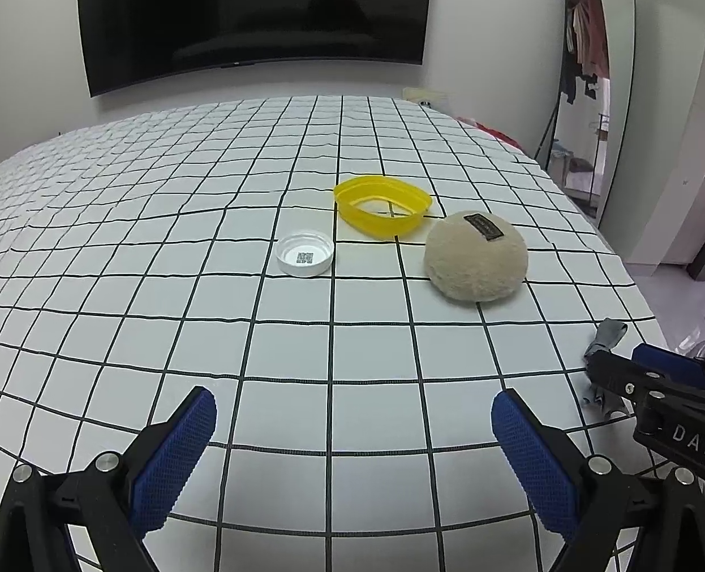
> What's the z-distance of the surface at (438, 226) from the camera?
approx. 20.9 cm
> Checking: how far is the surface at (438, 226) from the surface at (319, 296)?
approx. 8.6 cm
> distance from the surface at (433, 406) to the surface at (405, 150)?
approx. 31.9 cm
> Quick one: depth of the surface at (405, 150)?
approx. 39.0 cm
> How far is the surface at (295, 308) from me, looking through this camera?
approx. 20.7 cm
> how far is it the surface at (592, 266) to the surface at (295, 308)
approx. 25.0 cm
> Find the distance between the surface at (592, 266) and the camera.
approx. 25.1 cm
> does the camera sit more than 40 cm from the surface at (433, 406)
no
